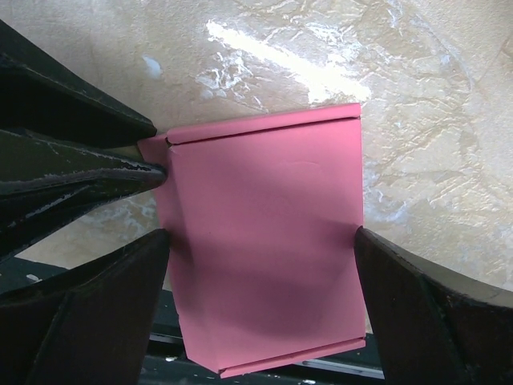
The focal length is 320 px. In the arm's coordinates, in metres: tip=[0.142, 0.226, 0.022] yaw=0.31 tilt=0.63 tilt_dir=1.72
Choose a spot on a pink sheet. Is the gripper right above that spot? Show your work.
Pink sheet: pixel (260, 200)
Going straight down, the gripper lands at: (259, 235)
Offset right in the image ~ 0.000 m
Offset up in the image ~ 0.018 m
Image right, in the arm's axes = (cos(yaw), sin(yaw)) = (cos(0.31), sin(0.31)) = (0.952, 0.305)
Image up, in the arm's axes = (-sin(yaw), cos(yaw)) = (-0.305, 0.952)
Move = offset right * image right + offset up * image up = 0.000 * (0.952, 0.305) + 0.018 * (-0.305, 0.952) = (-0.005, 0.017) m
Target = tip + move = (0.142, 0.226) + (-0.005, 0.017) = (0.137, 0.243) m
Length of the move = sqrt((-0.005)**2 + 0.017**2) = 0.018 m
Lined up (within 0.02 m)? 0.018 < 0.02, so yes
